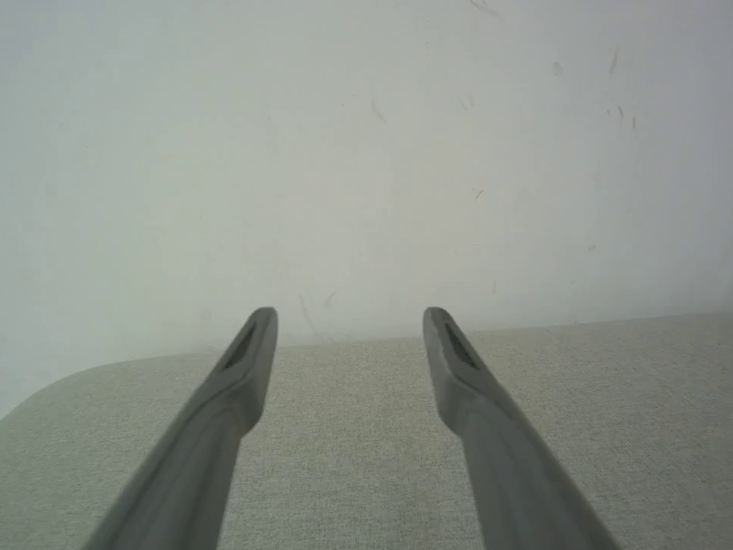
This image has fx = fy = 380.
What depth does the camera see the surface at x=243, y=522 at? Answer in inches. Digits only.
8.3
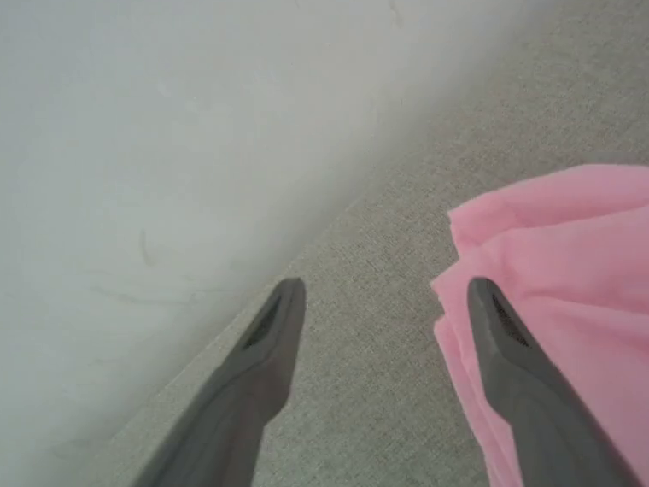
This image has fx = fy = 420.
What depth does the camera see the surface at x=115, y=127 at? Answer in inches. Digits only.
9.5
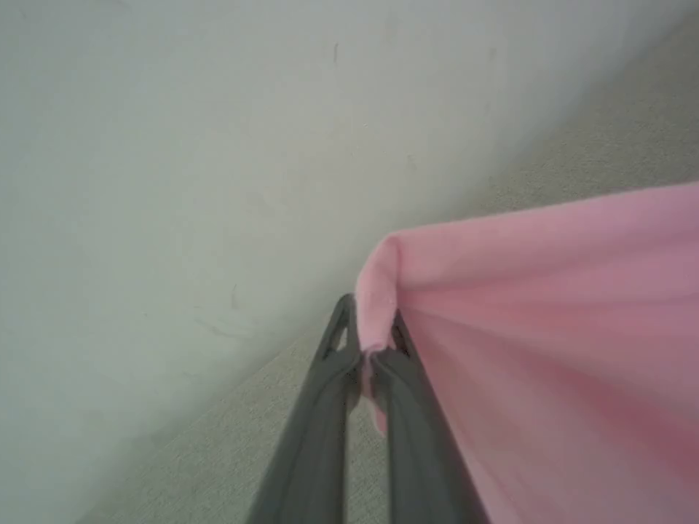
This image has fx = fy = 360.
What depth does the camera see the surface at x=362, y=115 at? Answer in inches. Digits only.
12.2
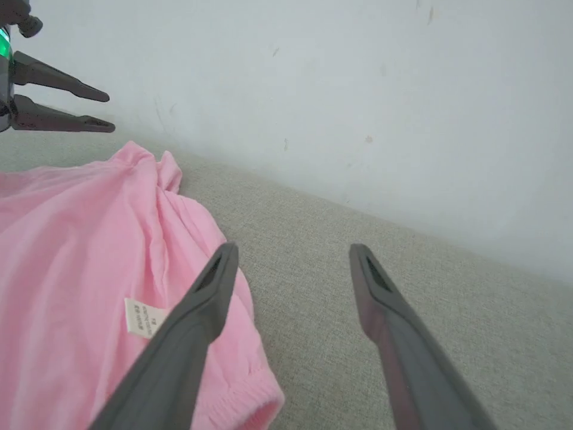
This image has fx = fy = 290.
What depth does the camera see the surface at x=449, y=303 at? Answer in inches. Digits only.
9.6
